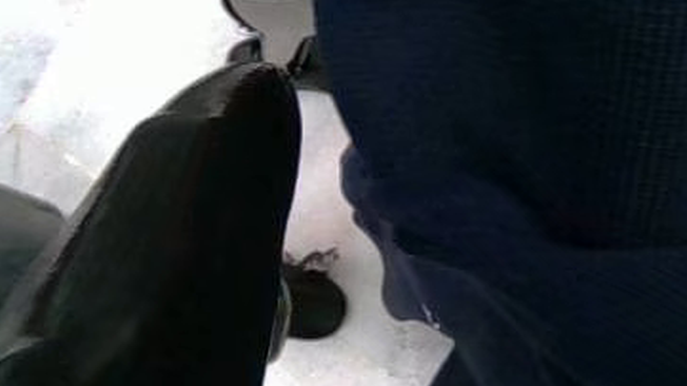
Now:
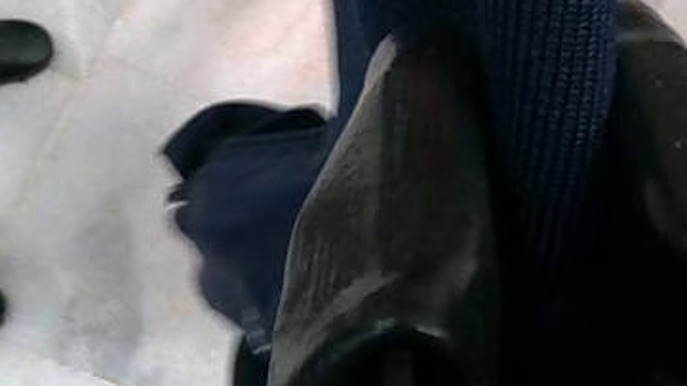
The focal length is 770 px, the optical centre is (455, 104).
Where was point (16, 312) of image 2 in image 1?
[353, 321]
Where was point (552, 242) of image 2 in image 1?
moved
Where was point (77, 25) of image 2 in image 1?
hidden
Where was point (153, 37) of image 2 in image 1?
hidden
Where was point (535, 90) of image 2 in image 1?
moved
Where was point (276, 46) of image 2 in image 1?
hidden
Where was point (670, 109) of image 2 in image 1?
on the gripper
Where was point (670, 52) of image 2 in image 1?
on the gripper
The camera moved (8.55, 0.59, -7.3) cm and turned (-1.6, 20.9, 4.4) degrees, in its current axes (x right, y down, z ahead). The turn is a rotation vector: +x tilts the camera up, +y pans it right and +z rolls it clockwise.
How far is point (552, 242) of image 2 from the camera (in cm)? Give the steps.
Match in image 1: it moved, so can't triangulate
Estimated depth ≈ 6.3 cm
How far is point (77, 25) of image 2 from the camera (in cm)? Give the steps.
Match in image 1: hidden, so can't triangulate
Estimated depth ≈ 84.8 cm
